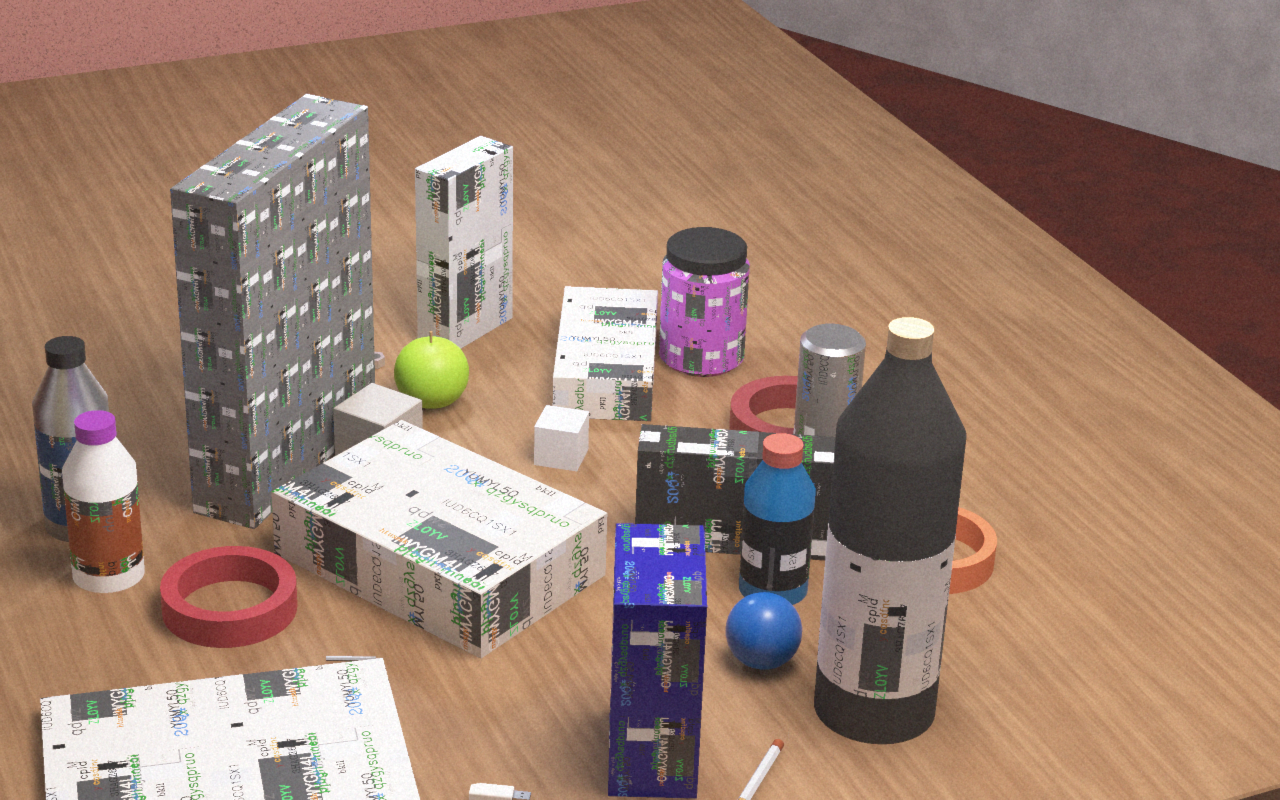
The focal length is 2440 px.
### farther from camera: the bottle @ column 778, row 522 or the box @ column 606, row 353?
The box.

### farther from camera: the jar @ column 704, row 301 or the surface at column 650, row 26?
The surface at column 650, row 26.

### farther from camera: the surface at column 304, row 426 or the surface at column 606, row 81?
The surface at column 606, row 81.

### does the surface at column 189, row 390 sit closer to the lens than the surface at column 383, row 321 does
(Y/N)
Y.

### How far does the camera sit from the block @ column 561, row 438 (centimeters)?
203cm.

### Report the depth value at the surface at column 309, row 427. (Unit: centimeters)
200cm.

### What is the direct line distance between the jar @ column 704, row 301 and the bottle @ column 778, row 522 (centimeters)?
36cm.

